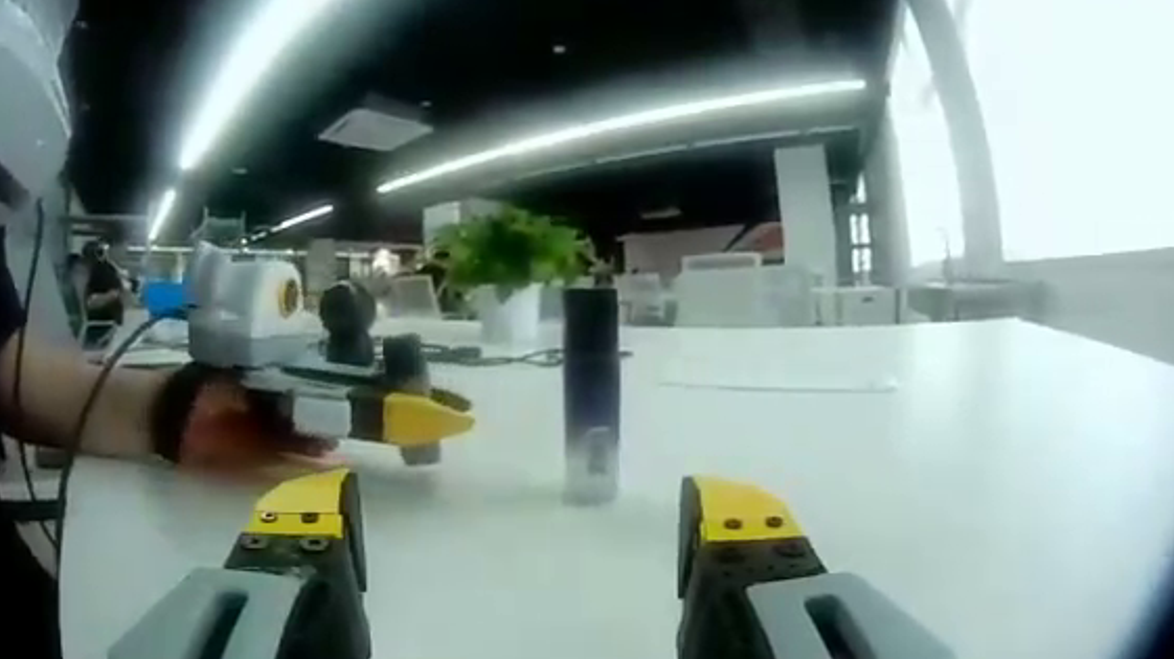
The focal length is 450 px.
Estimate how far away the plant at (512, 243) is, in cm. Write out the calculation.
Actual size ≈ 17.1 cm
Edge pixels: (504, 208), (523, 285)
Size in pixels = √((523 - 504)² + (285 - 208)²) = 79 px
Depth = focal length · actual size / size in pixels = 450 · 17.1 / 79 = 97.4 cm
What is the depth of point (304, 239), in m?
4.818
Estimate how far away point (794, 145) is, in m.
4.414
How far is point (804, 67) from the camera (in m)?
2.929
